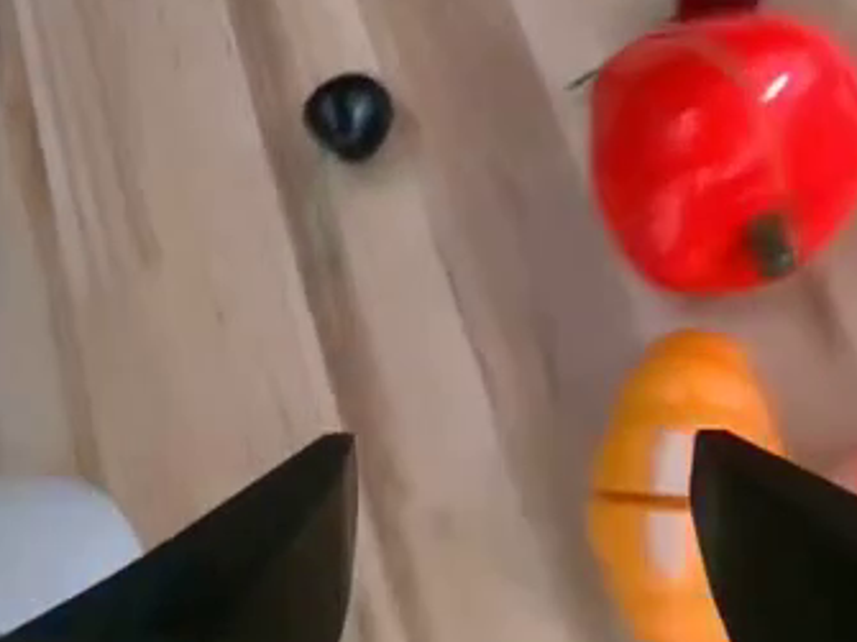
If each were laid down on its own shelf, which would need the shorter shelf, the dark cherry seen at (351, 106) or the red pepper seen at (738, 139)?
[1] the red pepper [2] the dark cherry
[2] the dark cherry
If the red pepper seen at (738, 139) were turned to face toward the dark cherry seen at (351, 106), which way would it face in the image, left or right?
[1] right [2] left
[2] left
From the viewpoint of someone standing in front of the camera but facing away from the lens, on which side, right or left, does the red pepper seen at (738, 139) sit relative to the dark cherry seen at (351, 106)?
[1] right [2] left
[1] right
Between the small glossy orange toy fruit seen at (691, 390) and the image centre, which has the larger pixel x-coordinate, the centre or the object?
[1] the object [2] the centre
[1] the object
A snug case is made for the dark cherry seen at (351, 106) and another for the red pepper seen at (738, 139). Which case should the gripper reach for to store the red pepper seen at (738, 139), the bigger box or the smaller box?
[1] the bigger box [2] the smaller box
[1] the bigger box
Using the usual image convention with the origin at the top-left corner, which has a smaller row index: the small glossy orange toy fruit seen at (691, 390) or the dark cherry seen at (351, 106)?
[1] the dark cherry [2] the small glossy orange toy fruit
[1] the dark cherry
